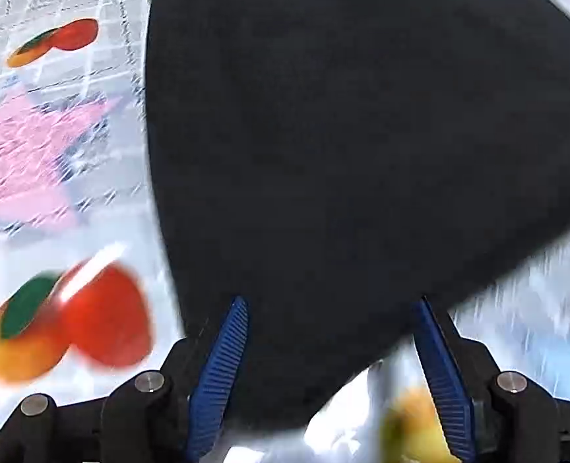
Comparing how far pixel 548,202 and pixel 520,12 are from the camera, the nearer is pixel 548,202.
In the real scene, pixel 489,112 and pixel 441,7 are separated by 9.6 cm, point to point.
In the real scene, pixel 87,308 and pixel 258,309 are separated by 7.6 cm, point to point.
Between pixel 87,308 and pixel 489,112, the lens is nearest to pixel 87,308.
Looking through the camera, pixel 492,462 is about 6.1 cm away.
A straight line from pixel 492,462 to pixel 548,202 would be 15.5 cm long.
